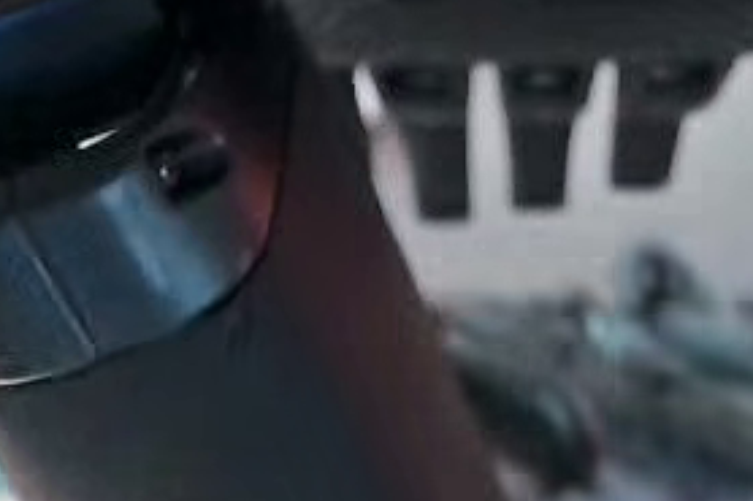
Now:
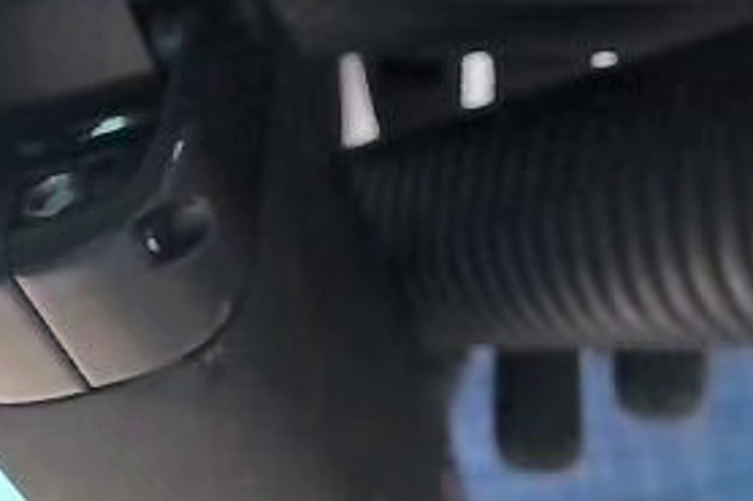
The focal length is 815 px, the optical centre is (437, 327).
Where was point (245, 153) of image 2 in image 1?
on the gripper
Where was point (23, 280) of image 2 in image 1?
moved
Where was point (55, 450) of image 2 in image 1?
on the gripper
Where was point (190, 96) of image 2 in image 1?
on the gripper
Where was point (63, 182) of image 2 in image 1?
on the gripper
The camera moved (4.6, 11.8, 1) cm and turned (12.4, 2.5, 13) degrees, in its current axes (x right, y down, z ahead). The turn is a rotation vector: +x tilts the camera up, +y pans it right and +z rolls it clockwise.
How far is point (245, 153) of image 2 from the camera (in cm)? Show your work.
Match in image 1: it moves with the camera, so can't triangulate
Depth by eye ~ 6.0 cm
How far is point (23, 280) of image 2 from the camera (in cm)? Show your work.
Match in image 1: it moved, so can't triangulate
Depth by eye ~ 5.4 cm
